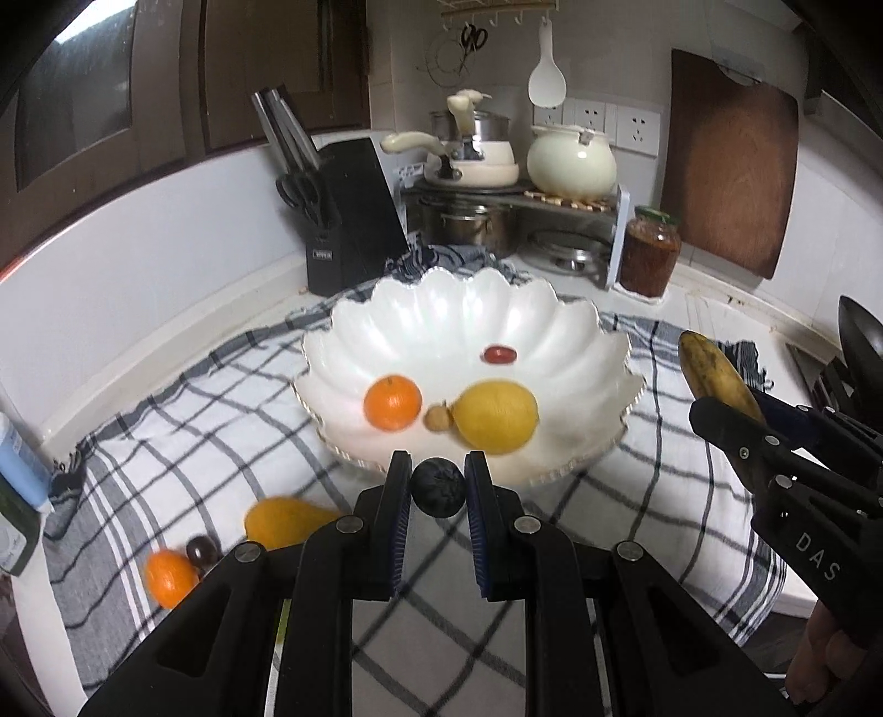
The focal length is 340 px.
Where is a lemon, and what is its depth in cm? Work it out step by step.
Location: (495, 417)
Edge pixels: (462, 436), (532, 394)
Size in the image = sqrt((532 - 462)**2 + (436 - 394)**2) = 82 px
Real size ~ 5.9 cm
Depth = focal length * real size / size in the image = 340 * 5.9 / 82 = 24.5 cm
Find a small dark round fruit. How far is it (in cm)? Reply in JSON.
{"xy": [436, 481], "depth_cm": 11.2}
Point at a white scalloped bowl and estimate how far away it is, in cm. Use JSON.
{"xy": [427, 332], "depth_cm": 37.5}
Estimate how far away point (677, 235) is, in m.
0.423
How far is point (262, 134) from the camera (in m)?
0.400
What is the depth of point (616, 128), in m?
0.451
